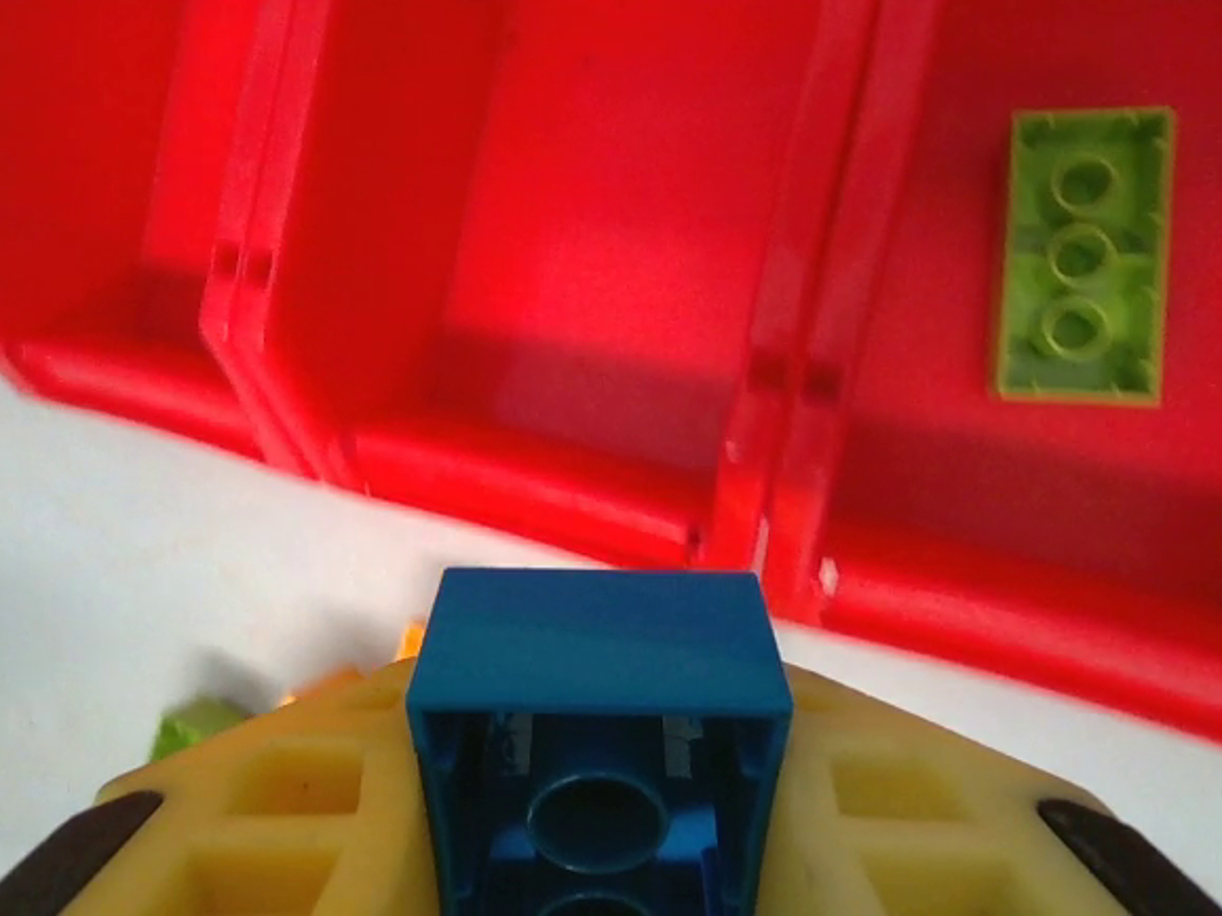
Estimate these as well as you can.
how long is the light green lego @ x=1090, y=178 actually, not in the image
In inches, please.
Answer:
2.5 inches
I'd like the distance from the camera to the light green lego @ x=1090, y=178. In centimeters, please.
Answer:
18.2 centimeters
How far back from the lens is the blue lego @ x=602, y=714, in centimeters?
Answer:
6.6 centimeters
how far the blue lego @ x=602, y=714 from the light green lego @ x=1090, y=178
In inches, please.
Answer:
7.0 inches
